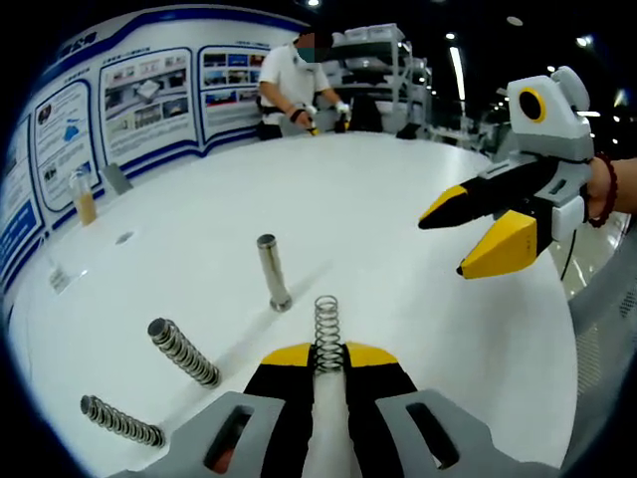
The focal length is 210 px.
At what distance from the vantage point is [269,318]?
0.143m

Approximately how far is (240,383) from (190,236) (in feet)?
0.695

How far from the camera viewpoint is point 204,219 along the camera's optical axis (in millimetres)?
279

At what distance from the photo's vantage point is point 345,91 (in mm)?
2022

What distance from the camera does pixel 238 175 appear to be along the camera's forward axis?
470mm

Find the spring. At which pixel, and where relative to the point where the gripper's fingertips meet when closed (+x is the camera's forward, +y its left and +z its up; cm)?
(326, 320), offset (2.3, 0.1, 0.7)

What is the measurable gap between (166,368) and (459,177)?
2.111 ft

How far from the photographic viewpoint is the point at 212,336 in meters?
0.126

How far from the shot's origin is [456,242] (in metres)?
0.213

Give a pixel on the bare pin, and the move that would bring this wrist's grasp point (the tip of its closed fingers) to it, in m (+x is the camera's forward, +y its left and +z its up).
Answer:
[272, 269], offset (0.012, 0.036, 0.043)

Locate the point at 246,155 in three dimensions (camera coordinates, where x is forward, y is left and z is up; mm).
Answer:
(716, 295, 337)

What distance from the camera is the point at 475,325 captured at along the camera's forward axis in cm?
12.2

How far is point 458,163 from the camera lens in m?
0.623

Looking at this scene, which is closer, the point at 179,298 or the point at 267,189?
the point at 179,298

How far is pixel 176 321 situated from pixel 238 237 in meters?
0.125

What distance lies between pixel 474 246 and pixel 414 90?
11.309ft

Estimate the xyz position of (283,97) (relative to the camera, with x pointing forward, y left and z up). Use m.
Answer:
(1.030, 0.245, 0.885)

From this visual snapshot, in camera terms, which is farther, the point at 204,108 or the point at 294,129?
the point at 204,108

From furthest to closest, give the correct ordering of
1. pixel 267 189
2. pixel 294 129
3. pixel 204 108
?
pixel 204 108
pixel 294 129
pixel 267 189
